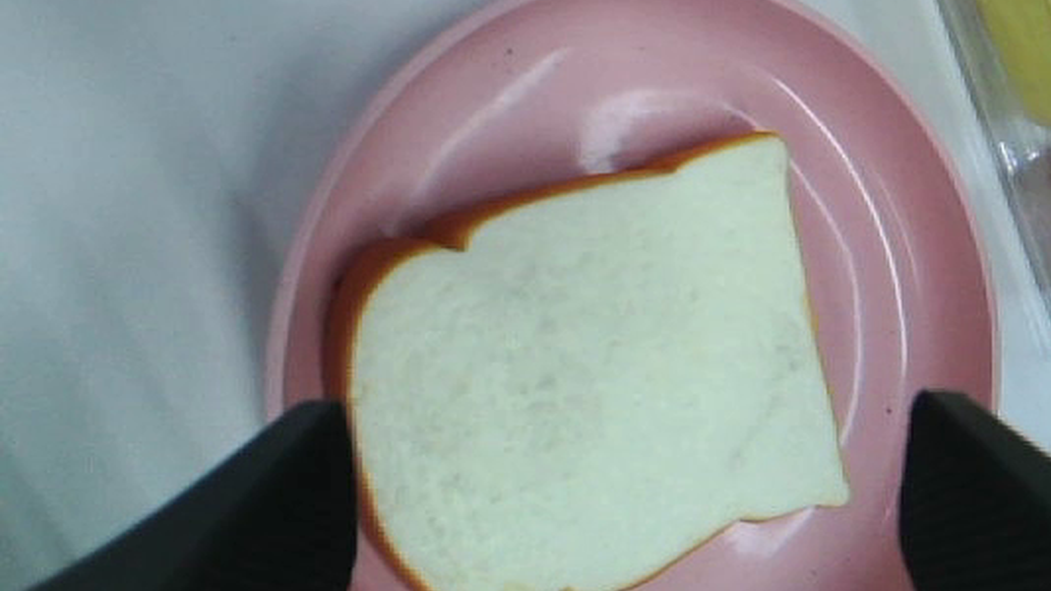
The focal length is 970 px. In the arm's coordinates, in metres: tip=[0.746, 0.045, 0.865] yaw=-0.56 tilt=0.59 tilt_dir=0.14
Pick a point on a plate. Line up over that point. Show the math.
Plate: at (605, 69)
Going straight down, the gripper lands at: (390, 351)
Offset right in the image ≈ 0.061 m
Offset up in the image ≈ 0.070 m
Image right, in the arm's axes = (cos(yaw), sin(yaw)) = (cos(-0.56), sin(-0.56)) = (0.847, -0.531)
Image up, in the arm's axes = (-sin(yaw), cos(yaw)) = (0.531, 0.847)
Move = offset right × image right + offset up × image up = 0.061 × (0.847, -0.531) + 0.070 × (0.531, 0.847) = (0.089, 0.027) m
New position = tip + move = (0.746, 0.045) + (0.089, 0.027) = (0.835, 0.072) m
Length of the move = √(0.089² + 0.027²) = 0.093 m
Lined up before moving (within 0.02 m)? 0.093 ≥ 0.02, so no
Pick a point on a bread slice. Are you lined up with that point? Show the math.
Bread slice: at (579, 371)
Going straight down, the gripper lands at: (390, 351)
Offset right in the image ≈ 0.046 m
Offset up in the image ≈ -0.008 m
Image right, in the arm's axes = (cos(yaw), sin(yaw)) = (cos(-0.56), sin(-0.56)) = (0.847, -0.531)
Image up, in the arm's axes = (-sin(yaw), cos(yaw)) = (0.531, 0.847)
Move = offset right × image right + offset up × image up = 0.046 × (0.847, -0.531) + (-0.008) × (0.531, 0.847) = (0.035, -0.031) m
New position = tip + move = (0.746, 0.045) + (0.035, -0.031) = (0.781, 0.014) m
Length of the move = √(0.035² + (-0.031)²) = 0.047 m
Lined up (within 0.02 m)? 0.047 ≥ 0.02, so no
